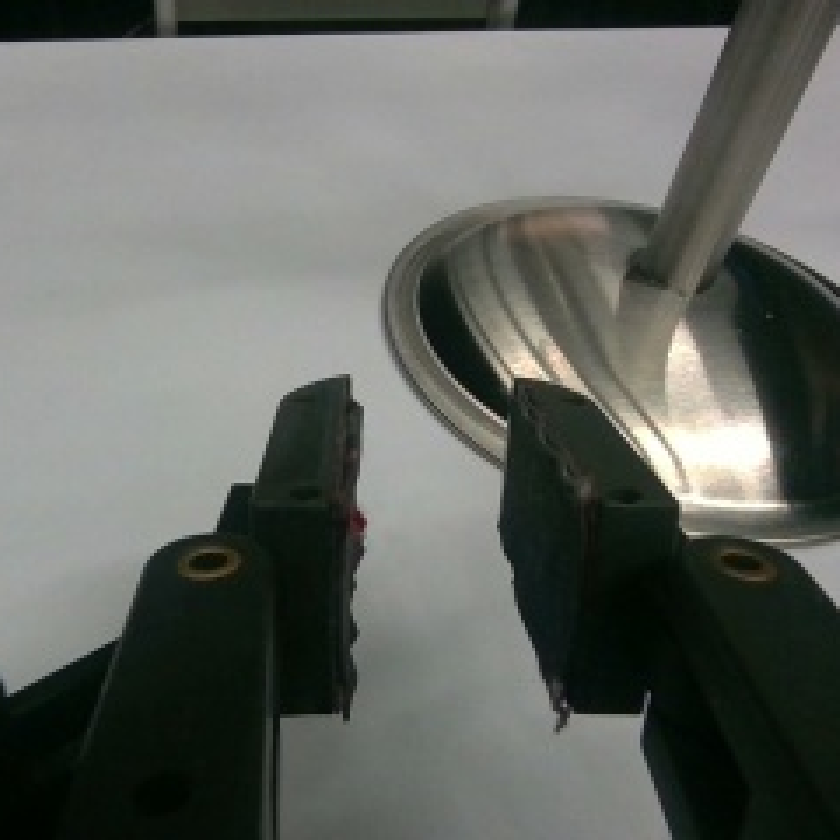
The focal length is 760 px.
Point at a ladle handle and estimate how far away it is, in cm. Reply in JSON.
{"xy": [778, 36], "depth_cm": 15.1}
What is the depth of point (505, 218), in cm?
23.8
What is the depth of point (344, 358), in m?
0.192
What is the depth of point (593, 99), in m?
0.340
